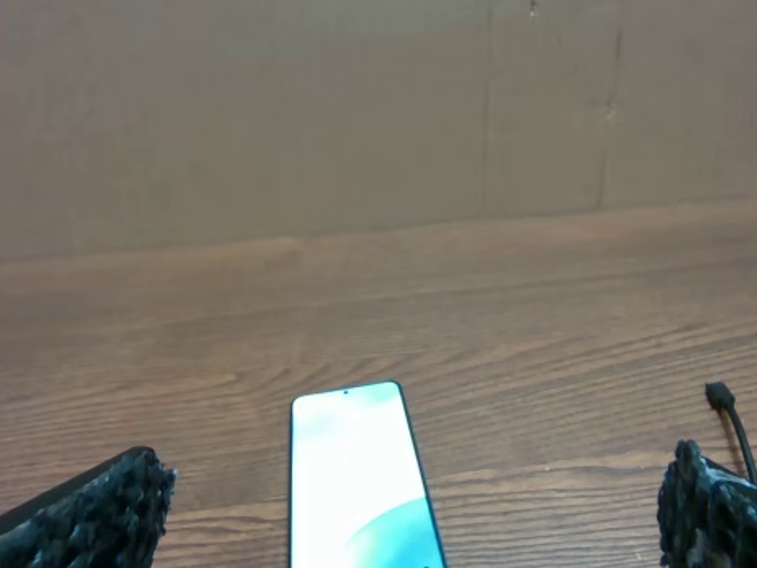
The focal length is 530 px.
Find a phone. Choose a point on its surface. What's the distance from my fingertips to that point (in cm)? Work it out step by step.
Where the fingertips would meet: at (415, 477), depth: about 9.5 cm
Phone: at (363, 526), depth: about 26.5 cm
Forward = object depth - fingertip depth = 26.5 - 9.5 = 17.0 cm
Right of the fingertips: about -2.8 cm
Down from the fingertips: about 8.6 cm
Total distance = sqrt(forward^2 + right^2 + down^2) = sqrt(17.0^2 + (-2.8)^2 + 8.6^2) = 19.3 cm
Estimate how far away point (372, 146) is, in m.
0.58
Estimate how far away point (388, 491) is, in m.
0.28
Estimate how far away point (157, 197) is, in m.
0.58
